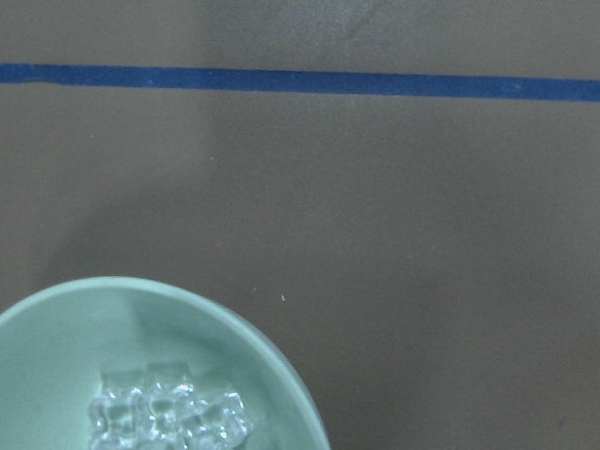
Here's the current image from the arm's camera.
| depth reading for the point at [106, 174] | 22.2 centimetres |
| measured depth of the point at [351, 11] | 22.1 centimetres |
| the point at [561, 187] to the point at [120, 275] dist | 20.7 centimetres |
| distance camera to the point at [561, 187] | 21.6 centimetres |
